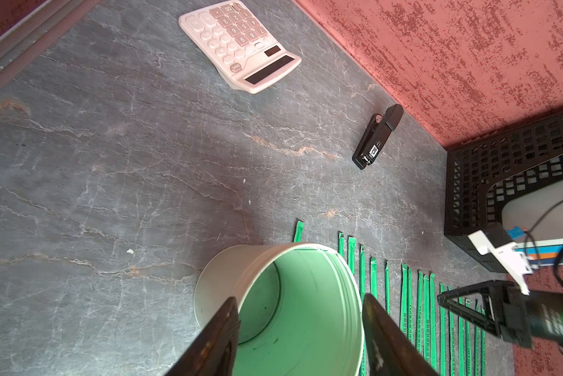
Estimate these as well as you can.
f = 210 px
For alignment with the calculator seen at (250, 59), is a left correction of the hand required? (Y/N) Y
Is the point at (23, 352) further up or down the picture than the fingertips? down
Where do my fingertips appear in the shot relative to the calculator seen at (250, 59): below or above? below
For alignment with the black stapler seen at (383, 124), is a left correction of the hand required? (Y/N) N
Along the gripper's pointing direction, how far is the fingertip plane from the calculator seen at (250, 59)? 29.6 cm
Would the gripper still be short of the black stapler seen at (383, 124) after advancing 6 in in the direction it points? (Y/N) Y
